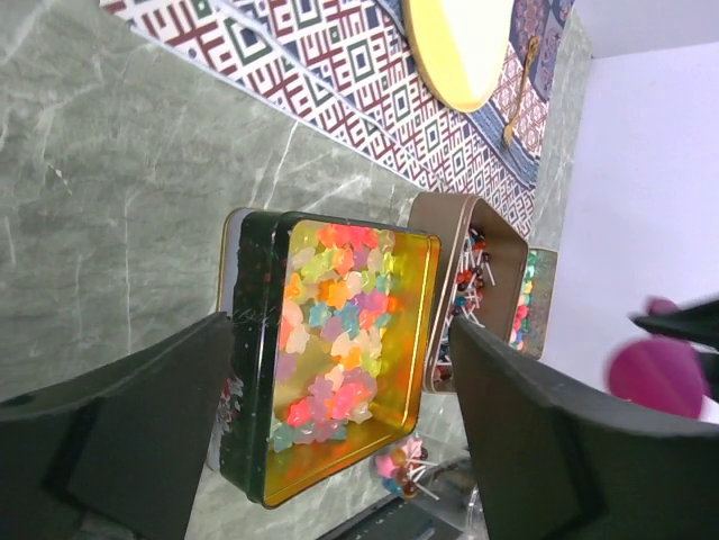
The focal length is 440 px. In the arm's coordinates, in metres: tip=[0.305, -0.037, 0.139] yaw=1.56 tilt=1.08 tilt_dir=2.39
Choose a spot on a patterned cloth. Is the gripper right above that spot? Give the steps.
Patterned cloth: pixel (330, 62)
Going straight down, the gripper lands at: (152, 277)
Gap right in the image ~ 0.132 m
Gap up in the image ~ 0.134 m
Image right, in the arm's axes = (cos(yaw), sin(yaw)) = (cos(1.56), sin(1.56)) = (0.011, 1.000)
Image up, in the arm's axes = (-sin(yaw), cos(yaw)) = (-1.000, 0.011)
Move = gap right * image right + gap up * image up = 0.132 * (0.011, 1.000) + 0.134 * (-1.000, 0.011) = (-0.133, 0.133) m
New position = tip + move = (0.305, -0.037) + (-0.133, 0.133) = (0.172, 0.096) m
Length of the move = sqrt((-0.133)**2 + 0.133**2) = 0.188 m
Lined up (within 0.02 m)? 0.188 >= 0.02, so no
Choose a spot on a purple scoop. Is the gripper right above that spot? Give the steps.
Purple scoop: pixel (655, 374)
Going straight down, the gripper lands at: (152, 277)
Gap right in the image ~ 0.185 m
Gap up in the image ~ -0.056 m
Image right, in the arm's axes = (cos(yaw), sin(yaw)) = (cos(1.56), sin(1.56)) = (0.011, 1.000)
Image up, in the arm's axes = (-sin(yaw), cos(yaw)) = (-1.000, 0.011)
Move = gap right * image right + gap up * image up = 0.185 * (0.011, 1.000) + (-0.056) * (-1.000, 0.011) = (0.058, 0.184) m
New position = tip + move = (0.305, -0.037) + (0.058, 0.184) = (0.363, 0.147) m
Length of the move = sqrt(0.058**2 + 0.184**2) = 0.193 m
Lined up (within 0.02 m)? 0.193 >= 0.02, so no
